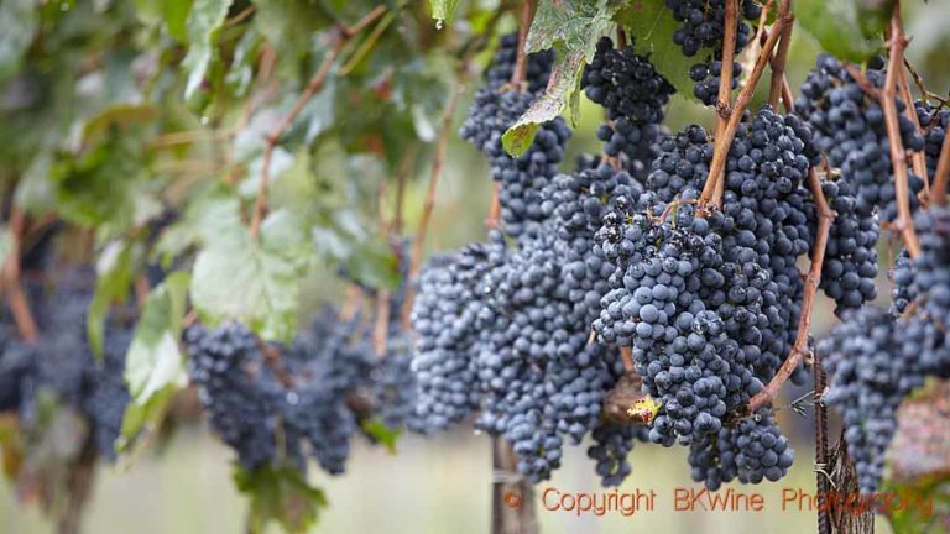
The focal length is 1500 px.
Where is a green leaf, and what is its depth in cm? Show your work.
Position in the image: (155, 357)
Endpoints: (129, 449), (175, 272)
Apparent size = sqrt((175 - 129)^2 + (449 - 272)^2) = 183 px
Actual size ≈ 15.4 cm
Depth = focal length * actual size / apparent size = 1500 * 15.4 / 183 = 126.2 cm
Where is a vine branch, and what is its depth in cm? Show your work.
Position in the image: (805, 299)
Endpoints: (758, 408), (813, 168)
Apparent size = sqrt((813 - 758)^2 + (408 - 168)^2) = 246 px
Actual size ≈ 14.7 cm
Depth = focal length * actual size / apparent size = 1500 * 14.7 / 246 = 89.6 cm
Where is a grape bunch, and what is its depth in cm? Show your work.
Position in the image: (711, 277)
Endpoints: (671, 444), (760, 110)
Apparent size = sqrt((760 - 671)^2 + (444 - 110)^2) = 346 px
Actual size ≈ 20.1 cm
Depth = focal length * actual size / apparent size = 1500 * 20.1 / 346 = 87.1 cm
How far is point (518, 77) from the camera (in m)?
1.068
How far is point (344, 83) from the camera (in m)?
1.308
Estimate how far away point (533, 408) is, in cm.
100.6
